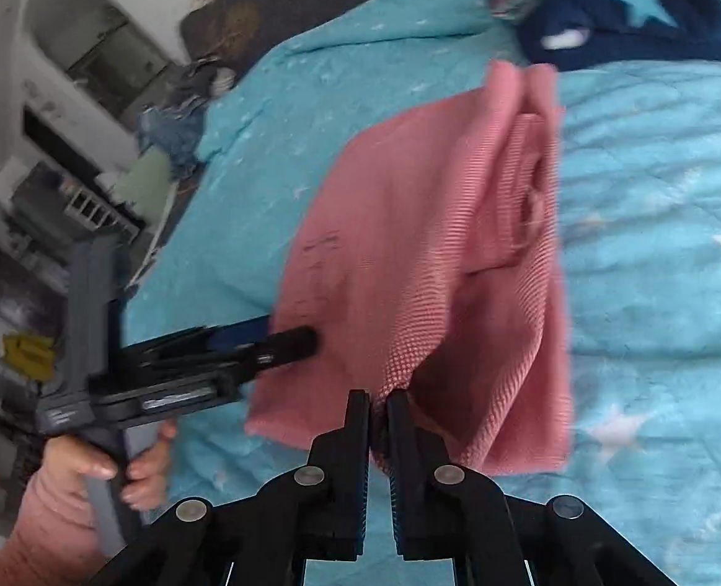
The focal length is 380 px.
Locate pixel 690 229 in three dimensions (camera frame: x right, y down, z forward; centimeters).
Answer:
(15.9, -3.3, 13.3)

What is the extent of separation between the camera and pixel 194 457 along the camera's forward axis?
25.3cm

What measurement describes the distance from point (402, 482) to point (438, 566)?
90mm

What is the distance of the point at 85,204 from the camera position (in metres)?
3.27

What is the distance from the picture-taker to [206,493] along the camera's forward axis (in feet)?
0.74

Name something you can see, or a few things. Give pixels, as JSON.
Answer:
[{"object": "pink knit garment", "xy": [438, 265]}]

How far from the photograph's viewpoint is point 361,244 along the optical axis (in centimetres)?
20.5

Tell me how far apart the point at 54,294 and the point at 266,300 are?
4824mm

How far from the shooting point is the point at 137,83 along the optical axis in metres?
2.91

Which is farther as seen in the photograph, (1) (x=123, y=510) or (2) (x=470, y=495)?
(1) (x=123, y=510)

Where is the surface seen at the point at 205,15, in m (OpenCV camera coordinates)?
(-0.618, -1.079, 1.114)

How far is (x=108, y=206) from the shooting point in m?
3.41

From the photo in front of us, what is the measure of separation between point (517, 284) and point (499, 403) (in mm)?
43

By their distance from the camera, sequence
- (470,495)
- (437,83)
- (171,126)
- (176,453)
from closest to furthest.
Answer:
(470,495)
(176,453)
(437,83)
(171,126)

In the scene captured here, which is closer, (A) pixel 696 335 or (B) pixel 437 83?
(A) pixel 696 335

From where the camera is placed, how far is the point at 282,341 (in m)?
0.20

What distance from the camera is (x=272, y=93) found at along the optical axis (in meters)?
0.95

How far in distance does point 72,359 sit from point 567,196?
27.6 centimetres
